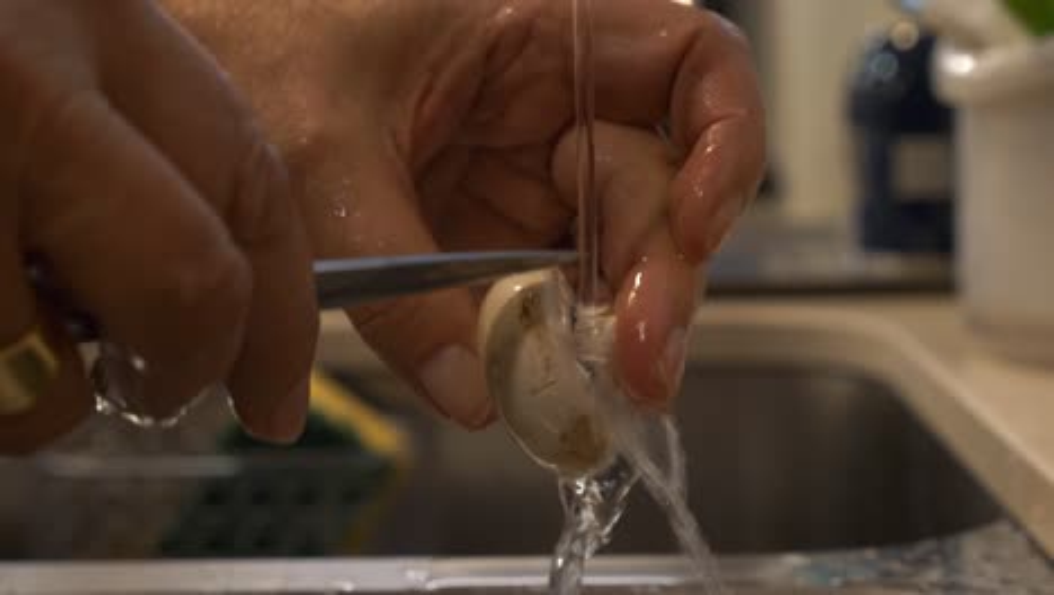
From this vantage point, how far off is the mushroom @ (543, 375)? Tell me briefly.
Approximately 473 mm.
In this picture, how far from the camera is the spot at (494, 5)? Tell me briefly.
Estimated at 523 mm.
Find the real distance, not the image one, between the mushroom @ (543, 375) and the spot at (5, 194). Tell me briefly.
Roughly 144 mm in a straight line.
Does the spot at (176, 262) fall at a range of less than 200 mm from the camera? (Y/N)
N
The spot at (5, 194) — depth? Tell me briefly.
Somewhere near 360 mm.
